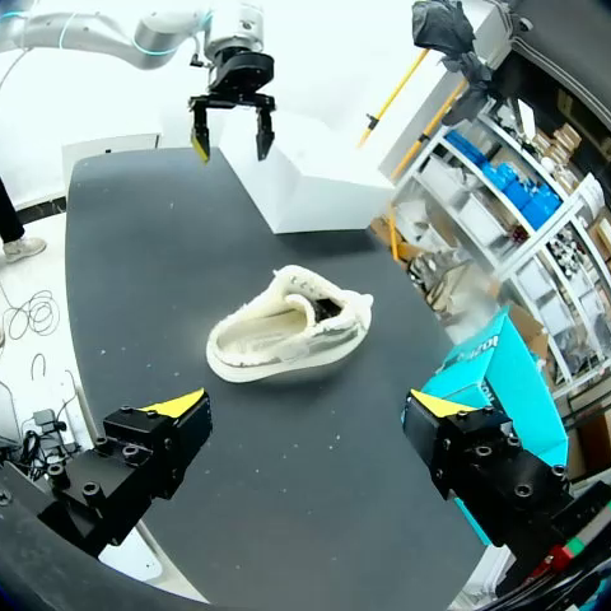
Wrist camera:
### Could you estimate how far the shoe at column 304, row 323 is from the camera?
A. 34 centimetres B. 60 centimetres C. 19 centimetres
A.

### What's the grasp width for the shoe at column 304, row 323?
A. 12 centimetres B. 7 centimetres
A.

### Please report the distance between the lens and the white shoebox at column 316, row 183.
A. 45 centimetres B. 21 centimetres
A.

